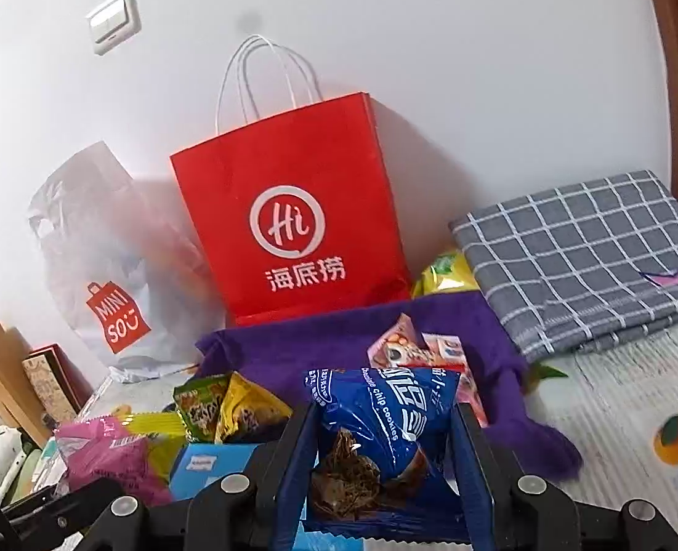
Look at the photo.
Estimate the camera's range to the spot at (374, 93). around 0.443 meters
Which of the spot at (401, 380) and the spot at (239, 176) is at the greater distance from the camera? the spot at (239, 176)
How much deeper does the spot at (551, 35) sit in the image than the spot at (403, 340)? around 0.055 meters
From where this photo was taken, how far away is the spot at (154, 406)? around 0.428 meters
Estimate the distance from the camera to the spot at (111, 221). around 0.397 meters
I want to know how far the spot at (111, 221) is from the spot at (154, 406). around 0.234 meters
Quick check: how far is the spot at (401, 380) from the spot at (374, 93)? around 0.423 meters
